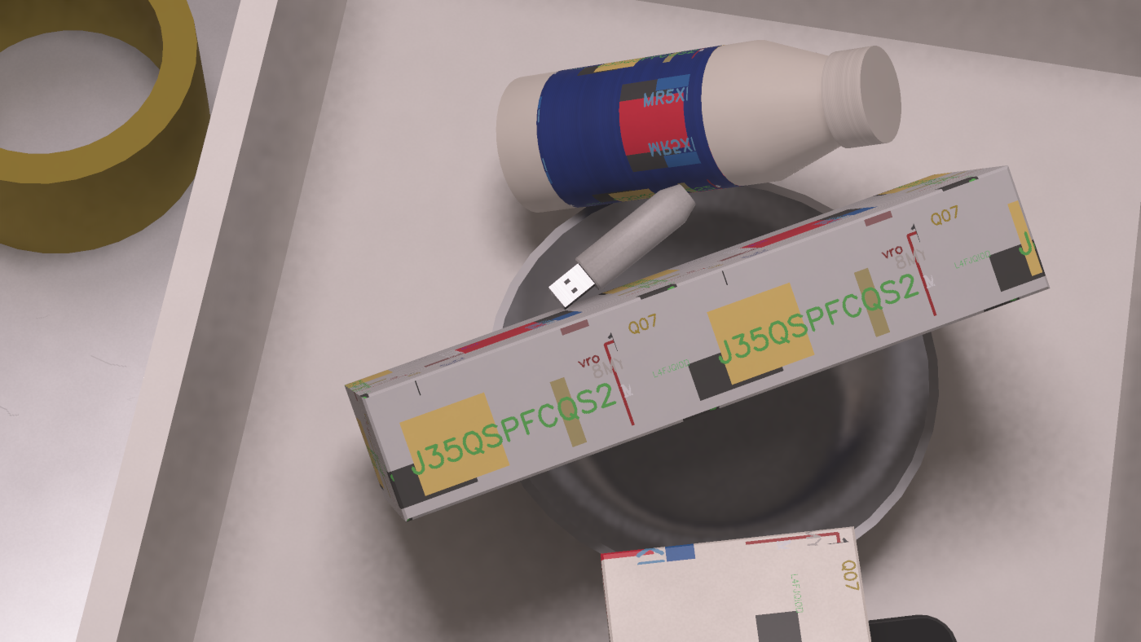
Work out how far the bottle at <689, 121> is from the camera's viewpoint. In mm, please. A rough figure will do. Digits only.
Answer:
985
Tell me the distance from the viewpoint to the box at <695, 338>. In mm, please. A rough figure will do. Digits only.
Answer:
908
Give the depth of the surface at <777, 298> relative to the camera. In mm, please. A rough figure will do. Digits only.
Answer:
911
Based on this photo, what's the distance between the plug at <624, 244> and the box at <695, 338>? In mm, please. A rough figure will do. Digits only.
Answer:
74
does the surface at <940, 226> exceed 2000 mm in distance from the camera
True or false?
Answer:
False
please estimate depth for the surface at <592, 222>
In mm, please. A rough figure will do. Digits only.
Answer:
1036
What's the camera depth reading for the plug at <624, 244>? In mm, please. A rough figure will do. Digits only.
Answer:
973
